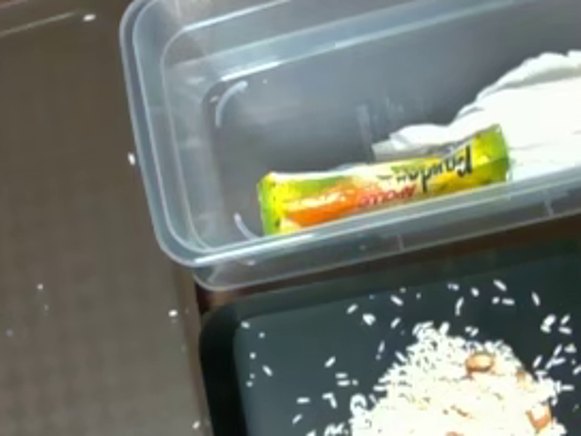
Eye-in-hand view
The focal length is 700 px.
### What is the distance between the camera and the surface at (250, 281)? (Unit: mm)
~396 mm

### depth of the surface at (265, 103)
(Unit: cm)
~41.3 cm

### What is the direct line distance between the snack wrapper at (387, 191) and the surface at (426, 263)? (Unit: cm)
~4.9 cm

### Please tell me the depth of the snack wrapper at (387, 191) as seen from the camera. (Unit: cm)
~36.6 cm

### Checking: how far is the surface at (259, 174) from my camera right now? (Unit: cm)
~40.7 cm

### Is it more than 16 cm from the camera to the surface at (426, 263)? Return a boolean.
true

